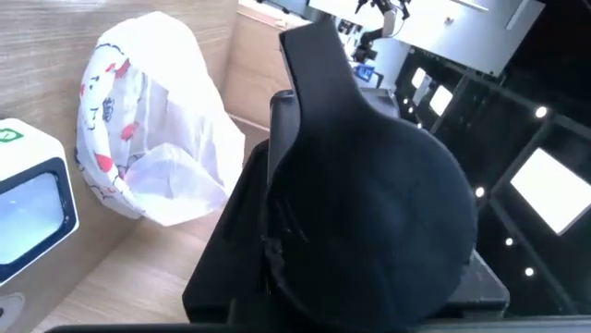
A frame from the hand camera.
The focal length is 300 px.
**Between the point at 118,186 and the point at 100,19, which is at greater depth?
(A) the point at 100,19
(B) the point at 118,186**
(B) the point at 118,186

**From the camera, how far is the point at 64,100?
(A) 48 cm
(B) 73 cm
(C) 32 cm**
(C) 32 cm

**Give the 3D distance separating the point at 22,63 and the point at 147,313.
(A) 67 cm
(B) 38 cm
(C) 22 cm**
(B) 38 cm

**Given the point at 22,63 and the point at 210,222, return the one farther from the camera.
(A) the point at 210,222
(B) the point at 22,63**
(A) the point at 210,222

